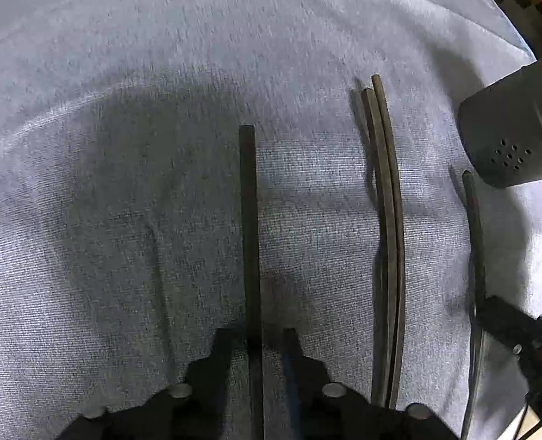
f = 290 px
Checking: how far is the blue-grey cloth at pixel (x=91, y=155) from my camera right now? Answer: 11 cm
What is the distance between the camera and the point at (x=144, y=195)? Answer: 12 cm
The point at (x=229, y=343) and the point at (x=280, y=344): which of them is farther from the lens? Answer: the point at (x=280, y=344)
How far is the blue-grey cloth at pixel (x=91, y=155) from the point at (x=144, y=195)? Answer: 4 cm
